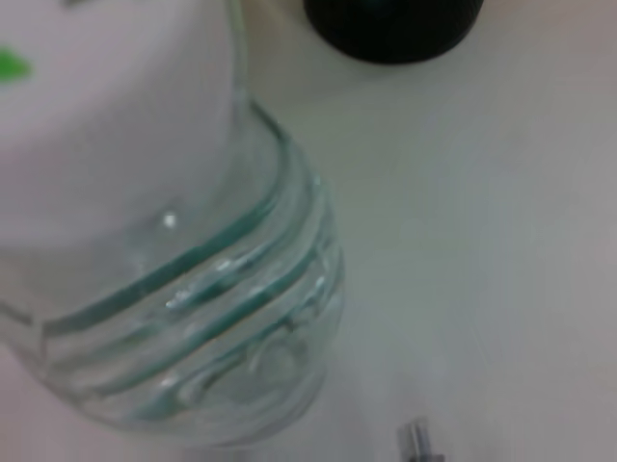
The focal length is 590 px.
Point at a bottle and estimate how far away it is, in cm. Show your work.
Pixel: (376, 31)
Opposite edges: (318, 32), (468, 32)
Size in the image = 468 - 318 = 150 px
Real size ≈ 6.3 cm
Distance = focal length * real size / size in the image = 590 * 6.3 / 150 = 24.8 cm
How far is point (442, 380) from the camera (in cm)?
20.4
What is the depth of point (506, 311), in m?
0.213
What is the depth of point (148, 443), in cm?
19.8
